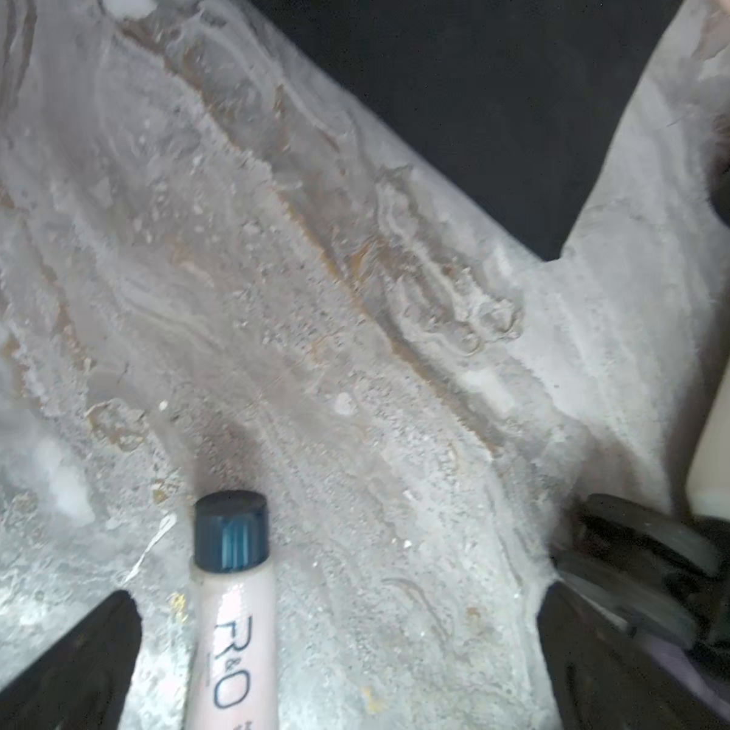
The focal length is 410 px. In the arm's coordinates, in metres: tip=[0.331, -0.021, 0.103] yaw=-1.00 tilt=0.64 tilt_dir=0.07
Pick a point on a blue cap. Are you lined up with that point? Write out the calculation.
Blue cap: pixel (230, 513)
Where the gripper would land if it went straight down: (265, 521)
Offset right in the image ~ -0.018 m
Offset up in the image ~ 0.011 m
Image right, in the arm's axes = (cos(yaw), sin(yaw)) = (cos(-1.00), sin(-1.00)) = (0.540, -0.841)
Image up, in the arm's axes = (-sin(yaw), cos(yaw)) = (0.841, 0.540)
Move = offset right * image right + offset up * image up = -0.018 * (0.540, -0.841) + 0.011 * (0.841, 0.540) = (0.000, 0.021) m
New position = tip + move = (0.331, -0.021) + (0.000, 0.021) = (0.331, 0.000) m
Length of the move = sqrt(0.000**2 + 0.021**2) = 0.021 m
Lined up (within 0.02 m)? 0.021 >= 0.02, so no
